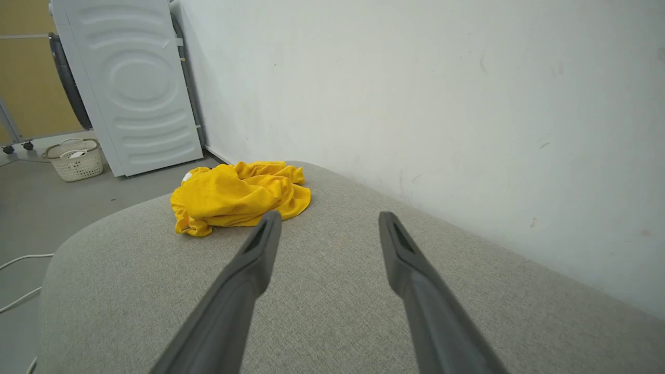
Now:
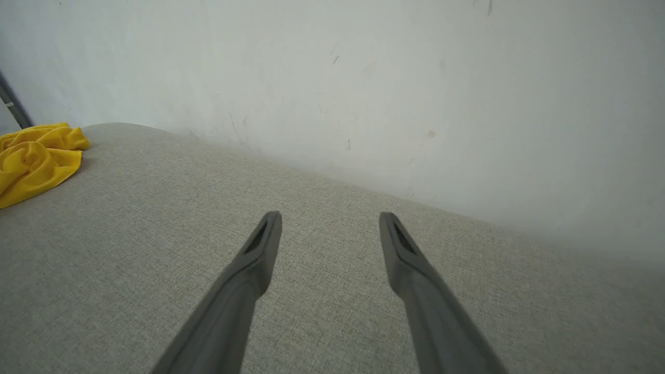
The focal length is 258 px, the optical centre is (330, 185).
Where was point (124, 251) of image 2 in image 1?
[385, 290]
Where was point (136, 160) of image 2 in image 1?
[347, 204]
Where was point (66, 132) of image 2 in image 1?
[293, 169]
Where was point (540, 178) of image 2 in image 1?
out of view
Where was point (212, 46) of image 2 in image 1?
[407, 115]
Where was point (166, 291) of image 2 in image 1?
hidden
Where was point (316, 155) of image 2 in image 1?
[488, 225]
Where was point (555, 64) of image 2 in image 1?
out of view
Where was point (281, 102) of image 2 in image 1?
[465, 170]
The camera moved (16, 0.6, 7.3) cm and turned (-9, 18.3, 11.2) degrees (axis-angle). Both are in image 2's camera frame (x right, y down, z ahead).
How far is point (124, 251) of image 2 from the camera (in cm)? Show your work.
Same point in image 1: (385, 290)
Lens distortion: small
With the camera's turn undone = (385, 290) rotated by (9, -18.3, -11.2) degrees = (316, 239)
Disparity in x = 316 − 124 = 192 px
Pixels from centre = 316 − 330 = -14 px
Depth = (focal length × move right − pixels from centre × move ahead) / disparity = (258 × 16 − (-14) × 7.3) / 192 = (4128 − (-102.2)) / 192 = 4230.2 / 192 = 22.0 cm
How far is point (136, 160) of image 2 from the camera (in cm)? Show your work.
Same point in image 1: (347, 204)
Lens distortion: small
With the camera's turn undone = (347, 204) rotated by (9, -18.3, -11.2) degrees = (263, 168)
Disparity in x = 263 − 136 = 127 px
Pixels from centre = 263 − 330 = -67 px
Depth = (focal length × move right − pixels from centre × move ahead) / disparity = (258 × 16 − (-67) × 7.3) / 127 = (4128 − (-489.1)) / 127 = 4617.1 / 127 = 36.4 cm
